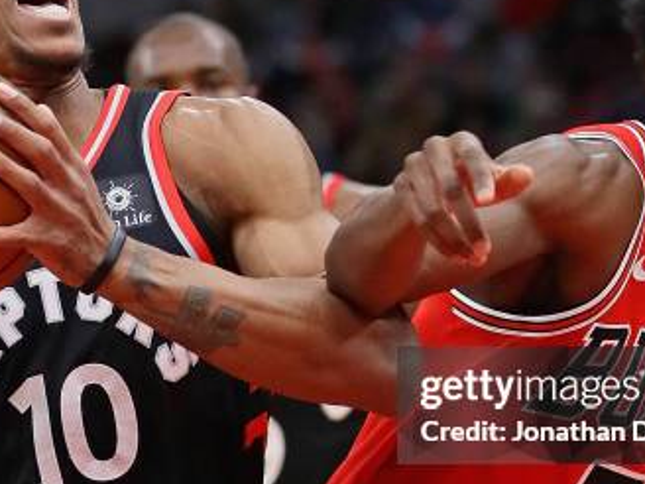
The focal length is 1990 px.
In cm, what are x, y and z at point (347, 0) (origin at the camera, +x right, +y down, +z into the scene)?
(19, -183, 1512)

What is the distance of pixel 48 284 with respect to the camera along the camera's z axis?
3.80 metres

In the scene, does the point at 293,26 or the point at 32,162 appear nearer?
the point at 32,162

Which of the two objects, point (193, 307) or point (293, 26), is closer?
point (193, 307)

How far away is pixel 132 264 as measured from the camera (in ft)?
11.0

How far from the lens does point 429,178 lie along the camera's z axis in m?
3.14

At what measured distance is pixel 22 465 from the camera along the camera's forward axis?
3.75 m

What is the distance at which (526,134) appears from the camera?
40.4 feet

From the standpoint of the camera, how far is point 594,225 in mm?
3763

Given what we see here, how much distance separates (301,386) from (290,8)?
40.8 feet

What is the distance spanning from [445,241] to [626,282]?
2.81ft

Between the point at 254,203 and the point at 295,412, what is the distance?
4.98 ft

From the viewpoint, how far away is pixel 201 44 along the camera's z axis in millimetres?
6109

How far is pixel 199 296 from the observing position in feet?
11.2

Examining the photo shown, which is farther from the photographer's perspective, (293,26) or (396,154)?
(293,26)

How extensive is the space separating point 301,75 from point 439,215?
36.8 ft

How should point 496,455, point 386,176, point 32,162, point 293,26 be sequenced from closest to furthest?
point 32,162
point 496,455
point 386,176
point 293,26

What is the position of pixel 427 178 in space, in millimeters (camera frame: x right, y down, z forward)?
(166, -101, 3147)

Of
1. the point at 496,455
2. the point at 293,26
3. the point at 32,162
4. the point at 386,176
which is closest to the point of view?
the point at 32,162

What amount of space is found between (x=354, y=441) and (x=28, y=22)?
1332 millimetres

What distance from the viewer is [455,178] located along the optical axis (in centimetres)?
310

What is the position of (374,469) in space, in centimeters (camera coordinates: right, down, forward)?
(11, 46, 403)

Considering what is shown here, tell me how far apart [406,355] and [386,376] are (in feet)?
0.22
